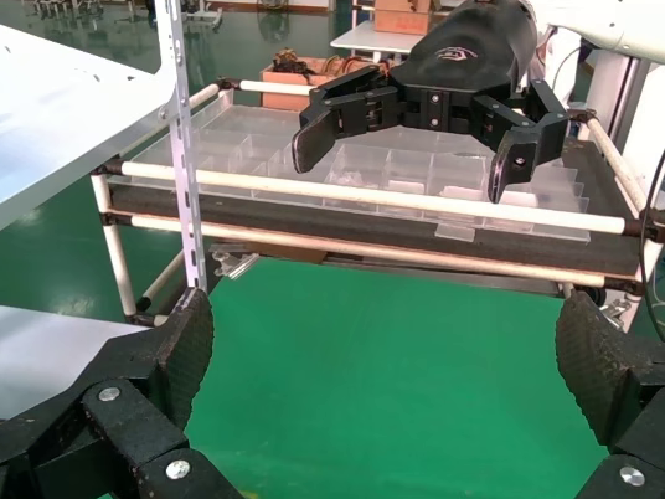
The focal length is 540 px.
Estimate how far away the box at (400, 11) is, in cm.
339.6
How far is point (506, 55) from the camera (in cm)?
32.4
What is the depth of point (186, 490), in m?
0.082
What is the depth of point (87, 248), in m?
2.207
